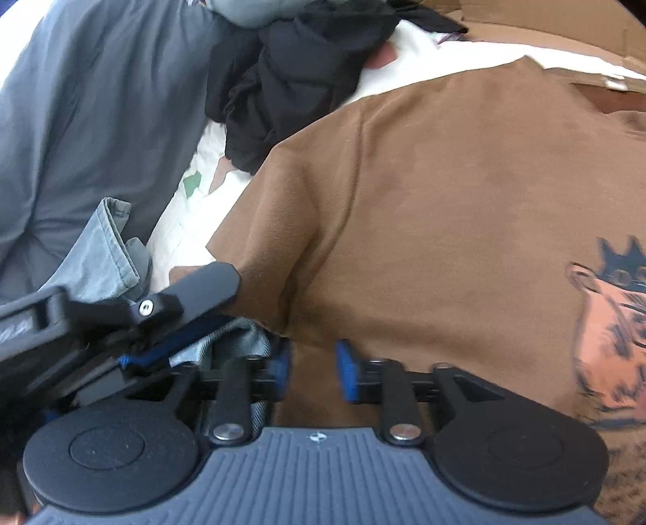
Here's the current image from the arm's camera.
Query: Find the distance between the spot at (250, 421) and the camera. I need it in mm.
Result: Roughly 60 mm from the viewpoint.
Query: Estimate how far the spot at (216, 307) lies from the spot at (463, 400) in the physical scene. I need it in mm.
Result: Looks like 88 mm.
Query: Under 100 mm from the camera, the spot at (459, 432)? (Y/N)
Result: Y
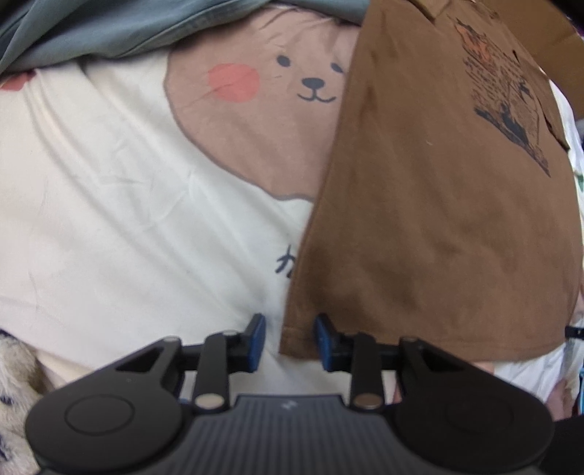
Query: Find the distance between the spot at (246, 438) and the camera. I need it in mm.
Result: Roughly 46 mm from the viewpoint.
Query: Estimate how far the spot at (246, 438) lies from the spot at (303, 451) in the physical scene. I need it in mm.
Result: Looks like 12 mm.
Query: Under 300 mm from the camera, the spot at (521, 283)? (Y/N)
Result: Y
